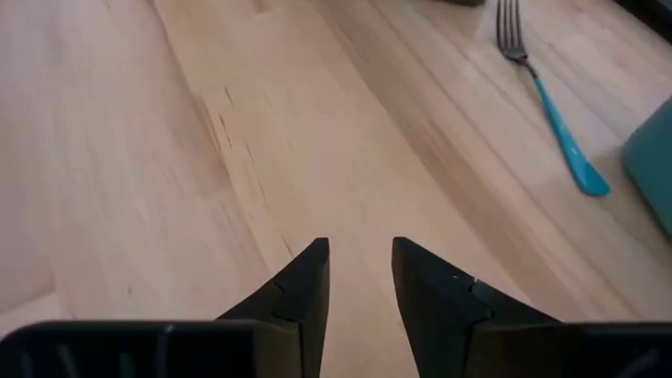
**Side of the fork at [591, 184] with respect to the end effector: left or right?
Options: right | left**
right

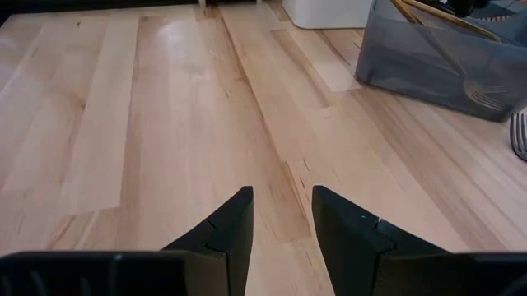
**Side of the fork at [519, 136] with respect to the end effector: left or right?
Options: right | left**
right

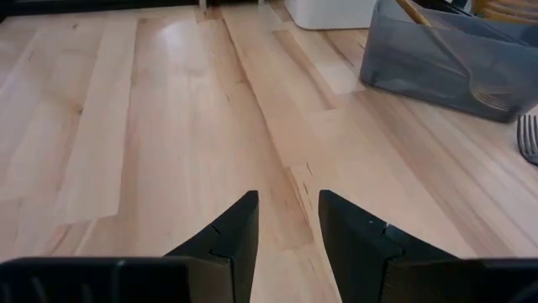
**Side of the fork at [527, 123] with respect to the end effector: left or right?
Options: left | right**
right

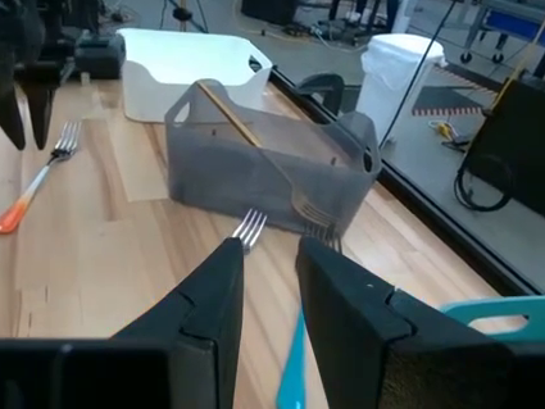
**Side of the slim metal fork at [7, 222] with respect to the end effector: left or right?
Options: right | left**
left

